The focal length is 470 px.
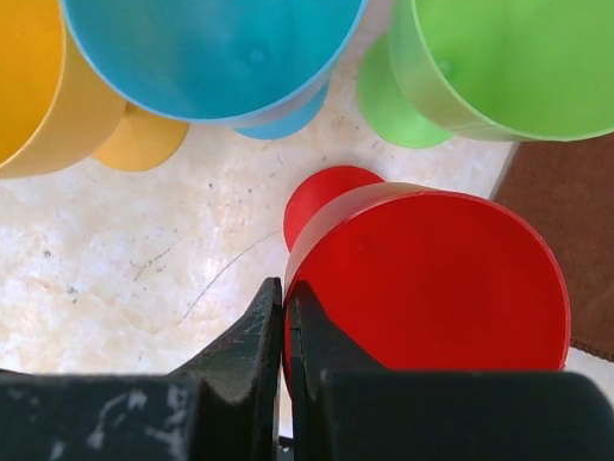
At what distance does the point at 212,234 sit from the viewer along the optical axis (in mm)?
296

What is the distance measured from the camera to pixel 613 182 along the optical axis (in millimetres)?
280

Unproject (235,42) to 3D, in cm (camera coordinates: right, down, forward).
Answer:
(-3.4, -8.8, 21.6)

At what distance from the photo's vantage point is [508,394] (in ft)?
0.111

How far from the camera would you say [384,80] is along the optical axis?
280 mm

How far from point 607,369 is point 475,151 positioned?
0.170m

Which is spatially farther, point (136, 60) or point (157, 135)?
point (157, 135)

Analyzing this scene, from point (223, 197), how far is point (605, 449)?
273 mm

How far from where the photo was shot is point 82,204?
294mm

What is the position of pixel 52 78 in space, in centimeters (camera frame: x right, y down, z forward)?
(-11.7, -7.0, 21.1)

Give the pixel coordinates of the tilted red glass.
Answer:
(432,285)

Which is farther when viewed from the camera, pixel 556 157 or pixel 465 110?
pixel 556 157

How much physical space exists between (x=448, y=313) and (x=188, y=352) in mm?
195

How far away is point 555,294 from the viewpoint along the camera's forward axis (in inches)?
5.17

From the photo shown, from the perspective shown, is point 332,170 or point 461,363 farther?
point 332,170

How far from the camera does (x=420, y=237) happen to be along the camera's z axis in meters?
0.172

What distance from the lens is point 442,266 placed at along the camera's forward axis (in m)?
0.169

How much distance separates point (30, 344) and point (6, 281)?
0.045 metres
